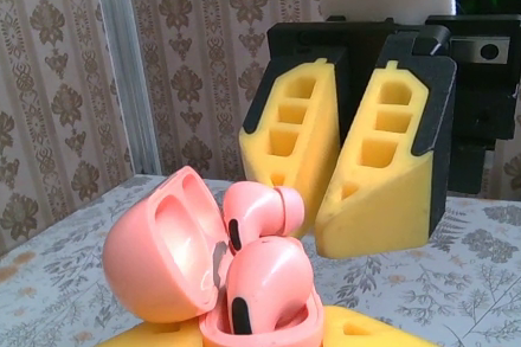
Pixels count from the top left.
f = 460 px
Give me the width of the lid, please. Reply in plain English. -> I'd put it at 21 millimetres.
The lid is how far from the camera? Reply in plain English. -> I'd say 69 millimetres.
